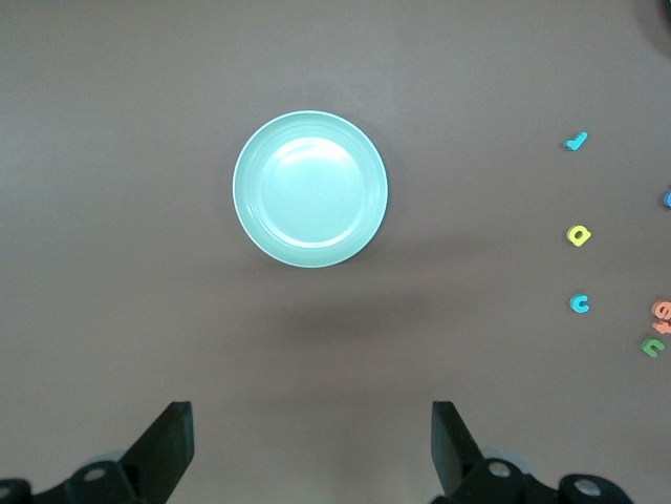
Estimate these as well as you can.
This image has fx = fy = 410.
point 78,270 distance from lens - 22.5 inches.
spatial distance point 391,291 to point 235,424 - 12.4 inches.
depth reading for point 391,291 - 22.3 inches.
lens-to-point 454,22 distance - 19.5 inches.
point 68,109 distance to camera - 20.8 inches.
point 462,201 depth from viewpoint - 21.2 inches.
point 108,316 observed depth - 23.1 inches.
d(point 68,109, point 454,22) - 19.9 inches.
